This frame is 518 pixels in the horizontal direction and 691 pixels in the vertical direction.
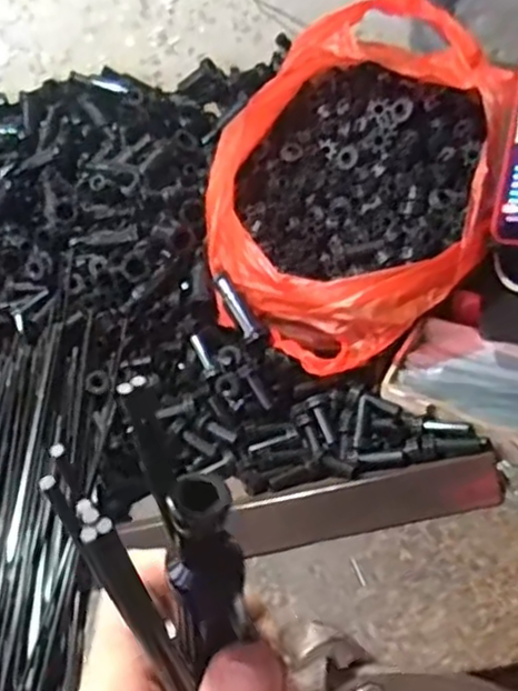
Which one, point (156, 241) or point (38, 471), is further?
point (156, 241)

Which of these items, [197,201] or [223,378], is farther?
[197,201]

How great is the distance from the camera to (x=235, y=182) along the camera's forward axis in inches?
25.79

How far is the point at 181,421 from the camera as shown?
56.5cm

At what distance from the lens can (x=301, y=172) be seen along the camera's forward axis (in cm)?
65.0

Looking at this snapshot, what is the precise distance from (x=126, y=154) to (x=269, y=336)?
27.1 cm

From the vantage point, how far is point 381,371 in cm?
57.9

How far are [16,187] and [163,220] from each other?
18.1 cm

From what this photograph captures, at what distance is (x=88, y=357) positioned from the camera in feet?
1.947

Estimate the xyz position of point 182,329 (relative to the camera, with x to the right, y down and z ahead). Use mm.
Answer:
(-64, -12, 623)

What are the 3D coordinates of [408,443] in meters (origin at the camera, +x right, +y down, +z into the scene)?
(0.105, 0.072, 0.547)

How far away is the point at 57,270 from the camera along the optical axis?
0.660m

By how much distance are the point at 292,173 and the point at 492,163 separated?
0.161m

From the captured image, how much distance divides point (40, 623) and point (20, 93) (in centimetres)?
57.8

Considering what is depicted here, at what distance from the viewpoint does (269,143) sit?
664 mm

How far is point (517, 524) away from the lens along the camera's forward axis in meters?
0.525

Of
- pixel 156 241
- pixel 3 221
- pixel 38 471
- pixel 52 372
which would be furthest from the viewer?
pixel 3 221

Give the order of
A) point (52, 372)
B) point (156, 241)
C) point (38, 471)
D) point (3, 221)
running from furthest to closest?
point (3, 221) > point (156, 241) > point (52, 372) > point (38, 471)

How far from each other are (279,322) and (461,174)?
0.584 feet

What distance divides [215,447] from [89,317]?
0.161m

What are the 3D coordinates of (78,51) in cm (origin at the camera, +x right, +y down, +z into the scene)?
(-19.6, -31.3, 82.2)

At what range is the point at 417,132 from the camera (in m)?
0.626
